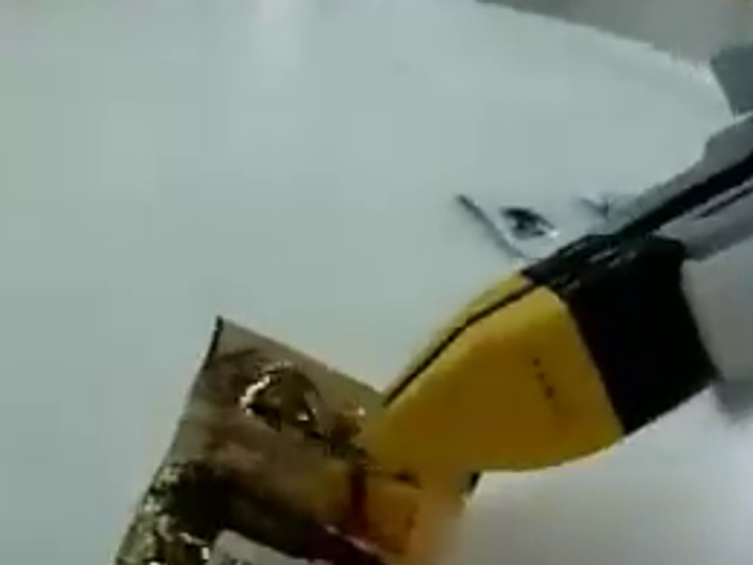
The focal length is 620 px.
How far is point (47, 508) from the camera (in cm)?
13.8
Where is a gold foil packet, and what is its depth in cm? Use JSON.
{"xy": [264, 514], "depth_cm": 12.9}
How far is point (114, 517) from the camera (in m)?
0.139
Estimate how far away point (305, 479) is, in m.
0.128
